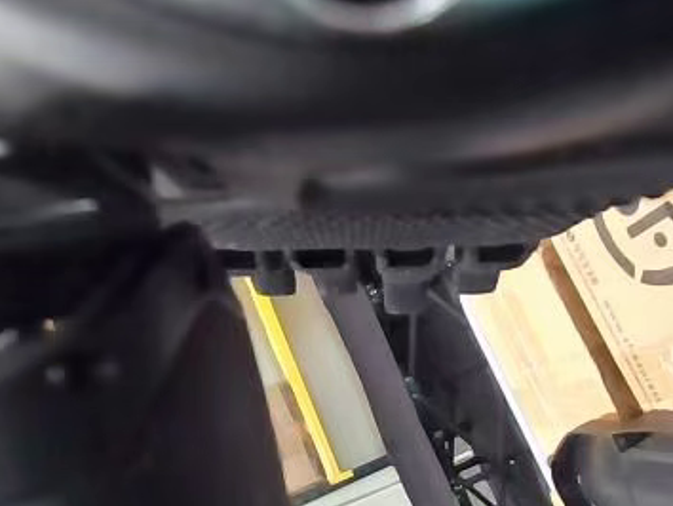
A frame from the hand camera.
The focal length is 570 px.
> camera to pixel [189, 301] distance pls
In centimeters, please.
6.1 cm or so.
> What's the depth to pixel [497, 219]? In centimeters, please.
7.1 cm.
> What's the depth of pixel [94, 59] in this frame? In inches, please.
Around 1.9 in.
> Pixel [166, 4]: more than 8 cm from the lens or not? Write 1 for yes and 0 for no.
0
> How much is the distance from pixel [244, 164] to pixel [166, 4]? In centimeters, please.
About 1.5 cm, straight-line.
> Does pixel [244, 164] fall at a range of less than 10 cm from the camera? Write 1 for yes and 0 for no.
1
